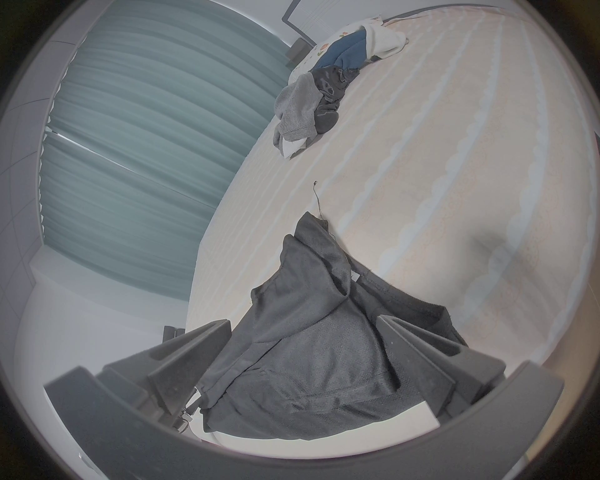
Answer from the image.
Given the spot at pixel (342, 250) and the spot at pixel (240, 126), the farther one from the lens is the spot at pixel (240, 126).
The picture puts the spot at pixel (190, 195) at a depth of 1358 mm.
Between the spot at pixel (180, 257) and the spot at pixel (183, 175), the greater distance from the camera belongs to the spot at pixel (180, 257).
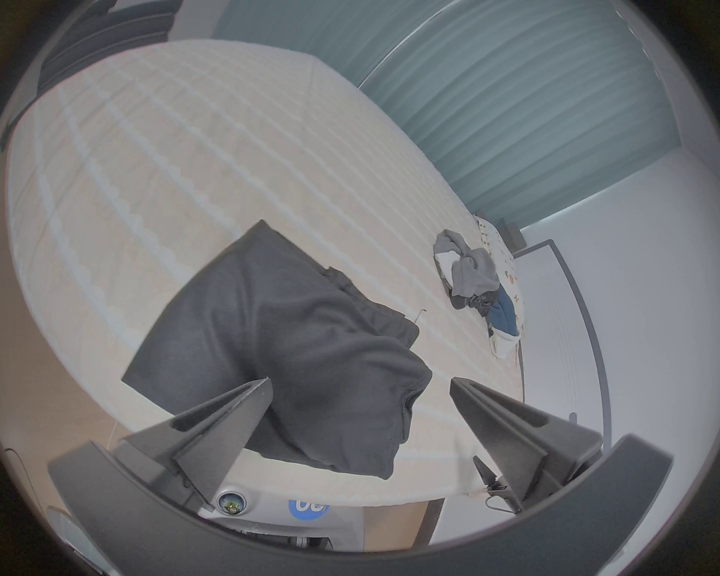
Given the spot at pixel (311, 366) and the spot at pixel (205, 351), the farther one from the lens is the spot at pixel (311, 366).
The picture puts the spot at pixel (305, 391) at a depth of 175 mm.
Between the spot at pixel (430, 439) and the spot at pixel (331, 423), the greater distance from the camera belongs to the spot at pixel (430, 439).
